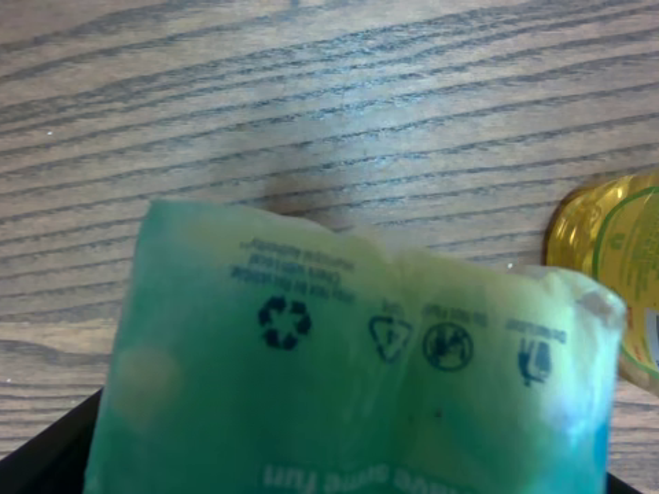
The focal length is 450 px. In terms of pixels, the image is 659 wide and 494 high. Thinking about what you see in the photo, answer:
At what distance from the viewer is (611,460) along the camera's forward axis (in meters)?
0.164

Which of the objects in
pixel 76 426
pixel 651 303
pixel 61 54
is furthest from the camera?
pixel 61 54

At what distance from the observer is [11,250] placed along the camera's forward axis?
14.3cm

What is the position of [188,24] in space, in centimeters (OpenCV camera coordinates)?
(-4.5, -7.1, 13.9)

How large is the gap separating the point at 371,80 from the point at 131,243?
9.6 cm

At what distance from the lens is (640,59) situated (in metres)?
0.150

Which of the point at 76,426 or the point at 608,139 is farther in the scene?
the point at 608,139

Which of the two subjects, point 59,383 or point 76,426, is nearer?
point 76,426

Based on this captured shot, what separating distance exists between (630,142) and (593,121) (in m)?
0.014

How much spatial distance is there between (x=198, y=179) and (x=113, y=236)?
0.114 ft

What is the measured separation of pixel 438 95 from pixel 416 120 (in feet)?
0.034

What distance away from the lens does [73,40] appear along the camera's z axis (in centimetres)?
13.7

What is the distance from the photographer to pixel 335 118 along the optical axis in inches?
5.73

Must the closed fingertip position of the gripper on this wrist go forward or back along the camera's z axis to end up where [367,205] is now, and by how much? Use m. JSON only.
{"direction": "forward", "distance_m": 0.054}

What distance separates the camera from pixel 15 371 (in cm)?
14.7

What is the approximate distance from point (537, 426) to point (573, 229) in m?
0.110

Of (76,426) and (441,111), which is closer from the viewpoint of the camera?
(76,426)

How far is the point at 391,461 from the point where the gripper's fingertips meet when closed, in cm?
4.6

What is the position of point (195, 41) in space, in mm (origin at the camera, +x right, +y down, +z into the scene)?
(-43, -66, 140)

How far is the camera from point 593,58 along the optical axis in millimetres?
149

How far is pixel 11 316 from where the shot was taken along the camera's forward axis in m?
0.145

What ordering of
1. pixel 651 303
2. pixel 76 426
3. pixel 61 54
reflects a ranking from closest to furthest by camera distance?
pixel 76 426 → pixel 651 303 → pixel 61 54

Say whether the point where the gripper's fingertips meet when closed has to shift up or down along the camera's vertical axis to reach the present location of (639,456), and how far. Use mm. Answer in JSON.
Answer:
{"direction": "down", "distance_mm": 41}

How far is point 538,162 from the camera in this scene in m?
0.151

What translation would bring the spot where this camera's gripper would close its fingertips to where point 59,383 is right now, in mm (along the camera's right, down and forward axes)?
(-87, 14, 54)

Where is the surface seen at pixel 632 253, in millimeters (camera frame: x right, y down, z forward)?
(76, 2, 117)
